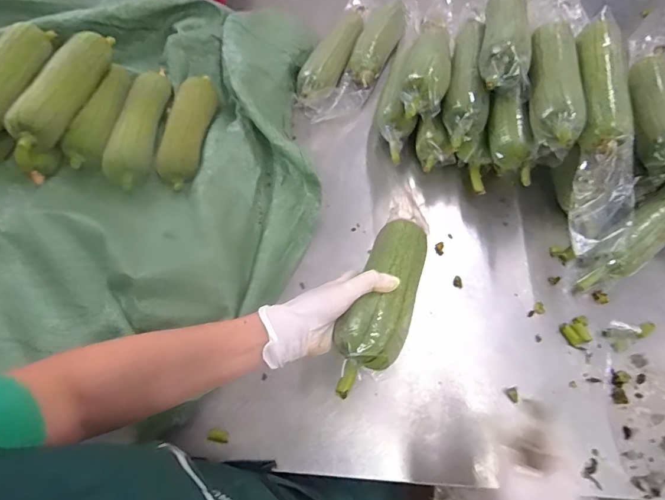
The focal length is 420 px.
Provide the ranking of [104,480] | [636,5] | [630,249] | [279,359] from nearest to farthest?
[104,480], [279,359], [630,249], [636,5]

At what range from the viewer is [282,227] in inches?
23.36

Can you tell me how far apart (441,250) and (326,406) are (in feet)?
0.881

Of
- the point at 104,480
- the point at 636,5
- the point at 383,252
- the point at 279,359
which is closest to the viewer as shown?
the point at 104,480

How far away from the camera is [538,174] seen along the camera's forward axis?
653 millimetres

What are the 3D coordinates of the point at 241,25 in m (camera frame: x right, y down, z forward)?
(-0.150, -0.369, 0.690)

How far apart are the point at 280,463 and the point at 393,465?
0.424 feet

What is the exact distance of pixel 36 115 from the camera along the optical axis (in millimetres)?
570

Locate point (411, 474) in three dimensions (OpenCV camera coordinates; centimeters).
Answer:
(9.0, 25.6, 48.0)

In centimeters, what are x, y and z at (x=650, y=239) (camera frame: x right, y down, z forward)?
(41.2, -1.4, 54.5)

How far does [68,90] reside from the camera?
616 mm

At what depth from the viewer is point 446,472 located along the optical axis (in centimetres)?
48.0

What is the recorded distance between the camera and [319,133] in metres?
0.728

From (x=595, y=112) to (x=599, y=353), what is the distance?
30.9cm

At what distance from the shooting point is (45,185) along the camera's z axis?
2.072 feet

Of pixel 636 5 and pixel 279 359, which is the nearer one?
pixel 279 359

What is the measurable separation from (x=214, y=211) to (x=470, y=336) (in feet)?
1.236

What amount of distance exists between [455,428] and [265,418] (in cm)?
22.6

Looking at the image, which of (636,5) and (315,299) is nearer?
(315,299)

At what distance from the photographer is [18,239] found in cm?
58.3

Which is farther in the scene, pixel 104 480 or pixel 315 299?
pixel 315 299

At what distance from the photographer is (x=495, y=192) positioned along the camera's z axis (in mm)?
652

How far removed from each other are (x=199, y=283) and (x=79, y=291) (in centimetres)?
17.8
